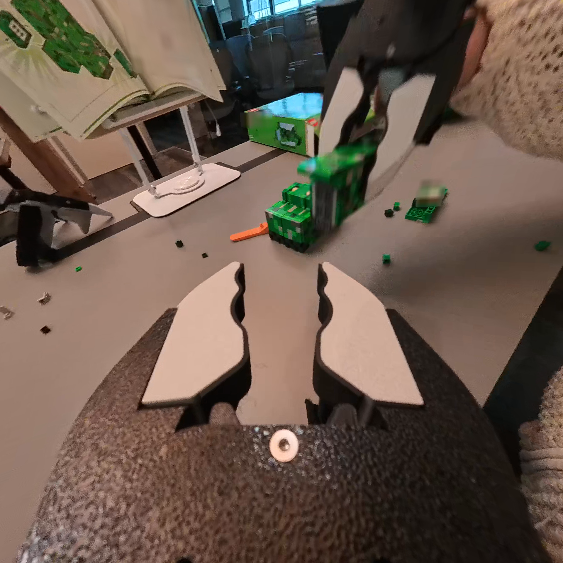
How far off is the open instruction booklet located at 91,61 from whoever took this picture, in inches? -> Roughly 13.0 in
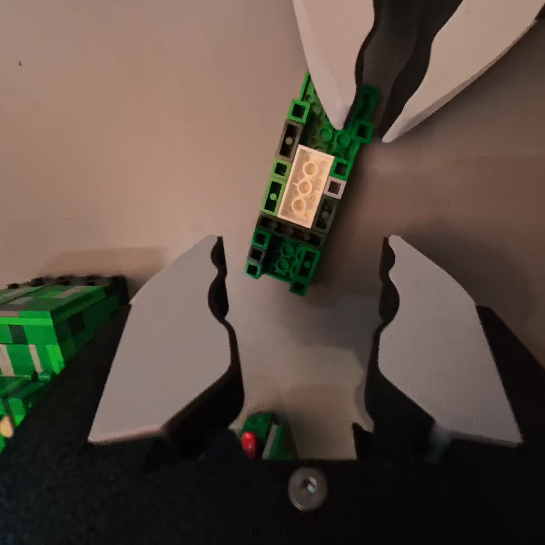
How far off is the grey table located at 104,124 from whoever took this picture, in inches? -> Roughly 6.9 in
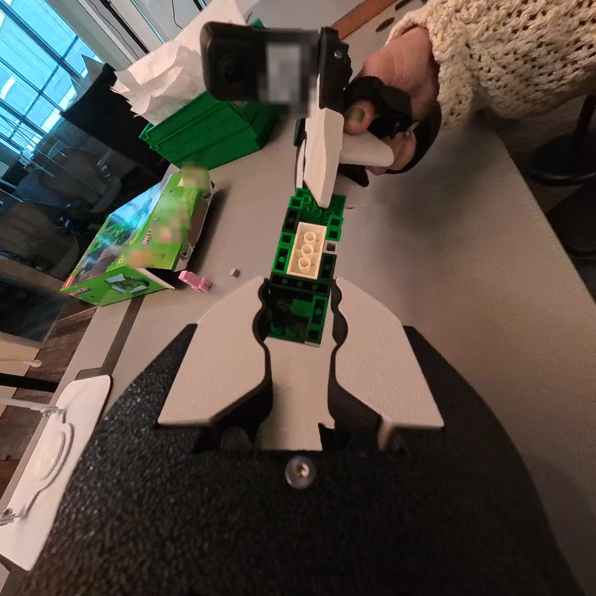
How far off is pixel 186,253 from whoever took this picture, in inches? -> Roughly 16.2 in
